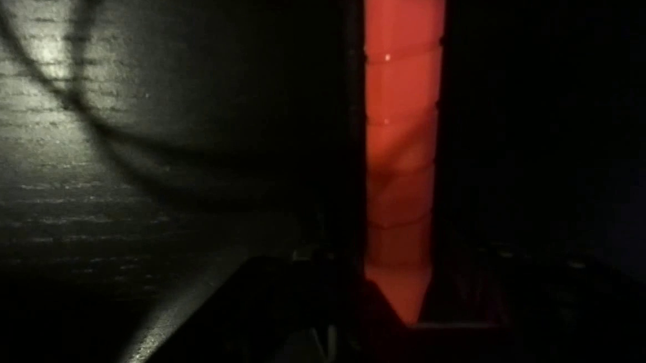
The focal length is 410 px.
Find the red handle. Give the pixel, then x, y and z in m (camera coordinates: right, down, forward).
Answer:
(402, 109), at (0.026, -0.023, 0.132)

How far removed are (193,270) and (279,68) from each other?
92mm

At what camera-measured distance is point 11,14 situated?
0.127m

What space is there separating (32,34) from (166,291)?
10.7cm

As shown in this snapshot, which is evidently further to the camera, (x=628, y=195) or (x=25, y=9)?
(x=628, y=195)

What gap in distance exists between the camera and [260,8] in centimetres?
13.5

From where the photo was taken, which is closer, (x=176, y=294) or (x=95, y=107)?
(x=95, y=107)

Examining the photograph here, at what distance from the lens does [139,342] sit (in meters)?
0.184

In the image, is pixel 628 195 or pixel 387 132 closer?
pixel 387 132

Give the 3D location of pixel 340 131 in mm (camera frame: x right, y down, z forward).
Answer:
(7, -19, 156)

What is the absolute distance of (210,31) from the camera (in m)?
0.136

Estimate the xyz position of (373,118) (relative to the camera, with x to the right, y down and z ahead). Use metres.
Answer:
(0.017, -0.021, 0.136)

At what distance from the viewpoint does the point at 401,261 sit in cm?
15.1

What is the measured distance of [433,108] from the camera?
13.6 centimetres

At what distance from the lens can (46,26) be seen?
0.424 ft

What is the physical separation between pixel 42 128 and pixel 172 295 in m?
0.083

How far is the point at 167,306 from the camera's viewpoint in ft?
0.583
